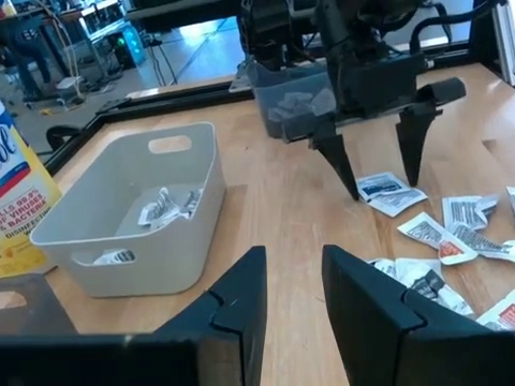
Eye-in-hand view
Is the grey bin at <88, 228> more than 0.4 meters wide, edge to edge? -> no
Taking depth into account, what's the distance between the grey bin at <88, 228> and the packet at <422, 228>? -> roughly 0.330 meters
Compare the depth of the grey bin at <88, 228> and the packet at <422, 228>; which is closer to the camera? -> the packet
